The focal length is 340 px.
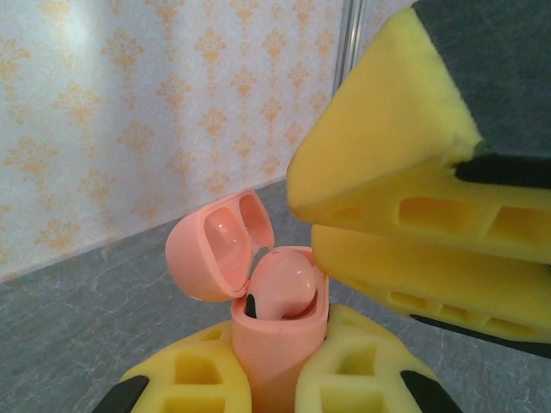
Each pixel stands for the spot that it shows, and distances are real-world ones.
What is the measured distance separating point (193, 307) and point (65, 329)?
0.494ft

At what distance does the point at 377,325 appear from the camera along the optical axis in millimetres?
79

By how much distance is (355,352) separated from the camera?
6.9cm

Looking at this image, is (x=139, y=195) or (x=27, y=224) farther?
(x=139, y=195)

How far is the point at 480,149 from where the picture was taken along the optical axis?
4.0 cm

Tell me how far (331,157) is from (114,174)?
1.752 feet

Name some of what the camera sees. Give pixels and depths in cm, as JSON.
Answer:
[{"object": "open pink charging case", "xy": [211, 254], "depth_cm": 6.6}]

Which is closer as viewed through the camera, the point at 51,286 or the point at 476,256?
the point at 476,256

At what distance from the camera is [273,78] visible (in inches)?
26.35

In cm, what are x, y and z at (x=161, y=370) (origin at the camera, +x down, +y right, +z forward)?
(3.1, -2.1, 6.3)

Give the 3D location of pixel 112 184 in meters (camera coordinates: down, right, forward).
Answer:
(-0.036, -0.251, 0.533)

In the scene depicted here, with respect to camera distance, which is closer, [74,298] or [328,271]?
[328,271]

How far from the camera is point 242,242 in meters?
0.091

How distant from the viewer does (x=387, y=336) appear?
0.072 m

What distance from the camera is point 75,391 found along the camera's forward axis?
34.0cm

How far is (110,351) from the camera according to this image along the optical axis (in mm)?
381

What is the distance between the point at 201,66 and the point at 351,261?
1.796 ft

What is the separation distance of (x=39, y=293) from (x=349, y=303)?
41.8cm
